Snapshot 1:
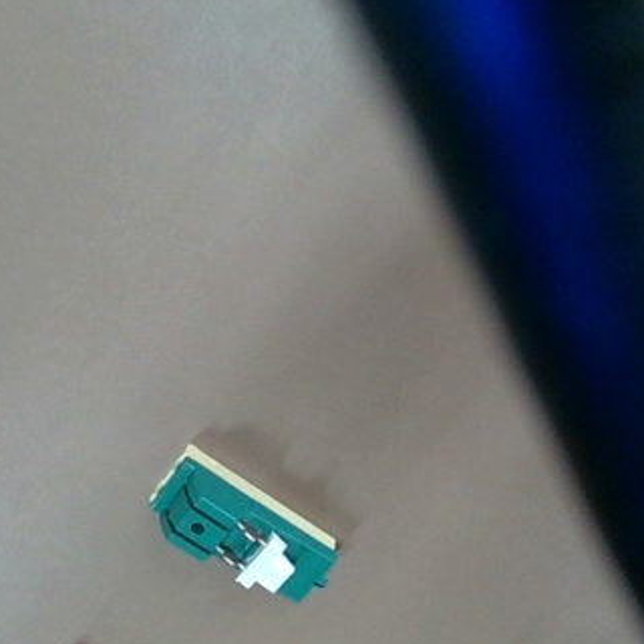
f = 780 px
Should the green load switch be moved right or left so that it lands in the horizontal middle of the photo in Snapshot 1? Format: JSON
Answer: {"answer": "right"}
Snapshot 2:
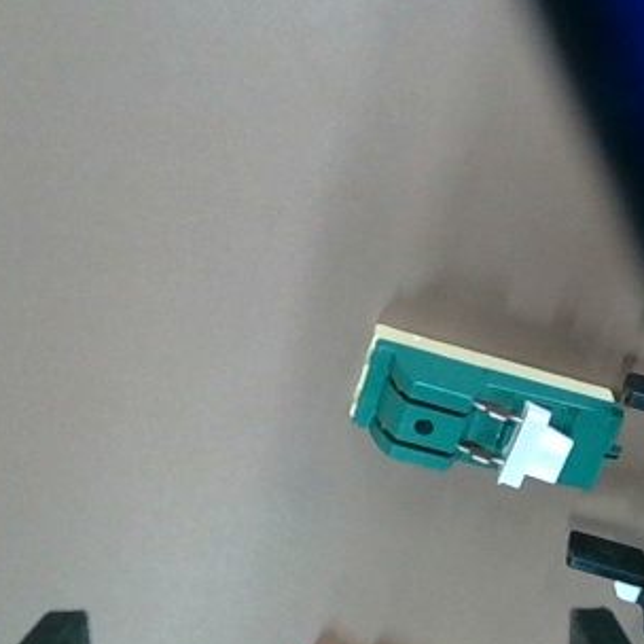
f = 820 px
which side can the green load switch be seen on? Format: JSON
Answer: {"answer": "right"}
